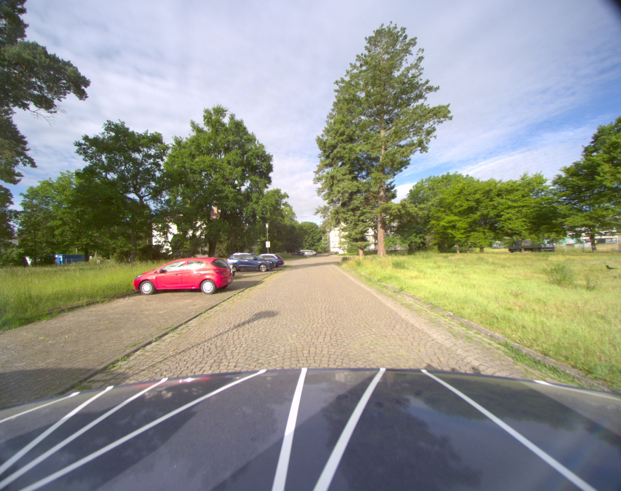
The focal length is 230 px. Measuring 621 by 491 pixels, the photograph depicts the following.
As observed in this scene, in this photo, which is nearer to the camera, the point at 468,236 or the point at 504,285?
the point at 504,285

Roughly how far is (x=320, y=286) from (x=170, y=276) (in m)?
6.33

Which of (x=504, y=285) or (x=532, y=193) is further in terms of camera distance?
(x=532, y=193)

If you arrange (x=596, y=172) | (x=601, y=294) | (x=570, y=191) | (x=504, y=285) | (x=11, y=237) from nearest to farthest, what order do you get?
(x=601, y=294) < (x=504, y=285) < (x=596, y=172) < (x=570, y=191) < (x=11, y=237)

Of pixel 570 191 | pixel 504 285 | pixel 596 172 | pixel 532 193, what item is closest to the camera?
pixel 504 285

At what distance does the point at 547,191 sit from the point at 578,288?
2818 cm

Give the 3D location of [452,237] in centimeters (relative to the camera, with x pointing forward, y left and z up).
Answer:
(3548, -2117, 113)

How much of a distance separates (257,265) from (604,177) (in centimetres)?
2757

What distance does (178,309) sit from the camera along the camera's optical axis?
7.43m

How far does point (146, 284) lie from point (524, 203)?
37.6 meters

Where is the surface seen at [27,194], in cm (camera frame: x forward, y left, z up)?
(3502, 4385, 779)

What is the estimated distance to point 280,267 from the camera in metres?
25.5

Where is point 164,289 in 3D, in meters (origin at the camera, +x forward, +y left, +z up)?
(9.11, 5.86, -1.79)

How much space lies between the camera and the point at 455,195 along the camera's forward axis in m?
35.8

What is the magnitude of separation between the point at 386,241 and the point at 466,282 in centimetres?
2095

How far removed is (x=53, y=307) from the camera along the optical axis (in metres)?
6.91

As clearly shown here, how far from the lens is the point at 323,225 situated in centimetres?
3617

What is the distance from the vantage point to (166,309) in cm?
739

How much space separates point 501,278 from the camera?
36.8 feet

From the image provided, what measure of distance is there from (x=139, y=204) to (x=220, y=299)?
27.7 m

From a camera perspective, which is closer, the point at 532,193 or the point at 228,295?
the point at 228,295

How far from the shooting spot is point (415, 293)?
794cm

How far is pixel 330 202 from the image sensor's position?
32.1 meters
